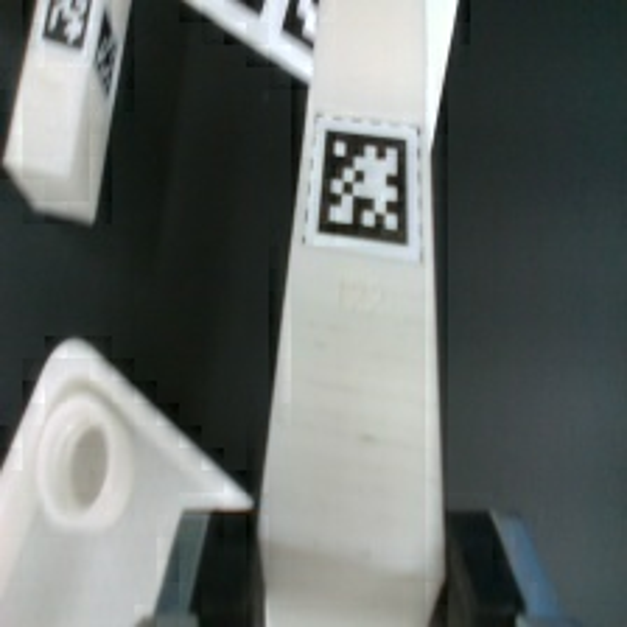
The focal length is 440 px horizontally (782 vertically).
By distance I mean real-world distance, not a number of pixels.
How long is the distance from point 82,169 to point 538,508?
25.2cm

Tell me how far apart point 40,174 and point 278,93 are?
4.91 inches

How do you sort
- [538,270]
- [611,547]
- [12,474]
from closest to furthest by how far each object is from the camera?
[12,474], [611,547], [538,270]

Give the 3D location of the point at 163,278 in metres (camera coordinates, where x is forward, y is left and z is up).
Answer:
(0.229, 0.080, 0.009)

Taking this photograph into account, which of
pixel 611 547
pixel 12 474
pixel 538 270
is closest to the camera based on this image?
pixel 12 474

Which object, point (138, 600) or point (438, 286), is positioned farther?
point (438, 286)

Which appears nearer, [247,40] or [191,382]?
[191,382]

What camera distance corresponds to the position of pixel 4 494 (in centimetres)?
19.8

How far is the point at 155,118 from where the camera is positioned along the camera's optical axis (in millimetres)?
247

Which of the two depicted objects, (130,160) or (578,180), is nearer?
(130,160)

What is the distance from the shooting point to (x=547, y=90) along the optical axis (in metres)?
0.279

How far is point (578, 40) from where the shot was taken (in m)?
0.291

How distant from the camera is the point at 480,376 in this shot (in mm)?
235

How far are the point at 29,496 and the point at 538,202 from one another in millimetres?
281

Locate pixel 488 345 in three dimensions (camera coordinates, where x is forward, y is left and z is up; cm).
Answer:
(23.9, -9.2, -1.1)

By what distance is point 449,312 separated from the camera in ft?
0.788

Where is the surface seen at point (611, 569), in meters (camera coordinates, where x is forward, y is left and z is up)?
(0.224, -0.149, -0.074)

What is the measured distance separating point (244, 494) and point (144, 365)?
62mm

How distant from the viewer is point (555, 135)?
0.893 feet

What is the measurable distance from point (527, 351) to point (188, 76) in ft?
0.681

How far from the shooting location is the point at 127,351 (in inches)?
8.67

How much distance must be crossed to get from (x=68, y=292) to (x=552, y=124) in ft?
0.922

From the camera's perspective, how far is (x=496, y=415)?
0.231m
